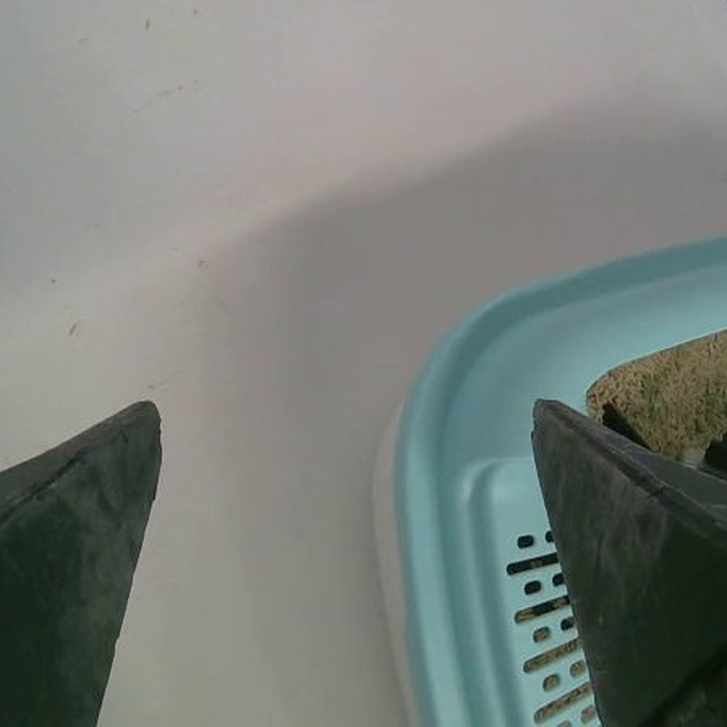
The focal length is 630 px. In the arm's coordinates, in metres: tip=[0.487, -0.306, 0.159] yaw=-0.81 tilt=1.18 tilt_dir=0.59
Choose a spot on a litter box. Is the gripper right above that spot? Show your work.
Litter box: at (488, 638)
Where the gripper would land: (231, 463)
Gap right in the image ≈ 0.064 m
Gap up in the image ≈ -0.061 m
Image right, in the arm's axes = (cos(yaw), sin(yaw)) = (cos(-0.81), sin(-0.81)) = (0.689, -0.724)
Image up, in the arm's axes = (-sin(yaw), cos(yaw)) = (0.724, 0.689)
Move = gap right · image right + gap up · image up = 0.064 · (0.689, -0.724) + (-0.061) · (0.724, 0.689) = (0.000, -0.088) m
Target = tip + move = (0.487, -0.306) + (0.000, -0.088) = (0.487, -0.394) m
Length of the move = √(0.000² + (-0.088)²) = 0.088 m
Lined up (within 0.02 m)? 0.088 ≥ 0.02, so no
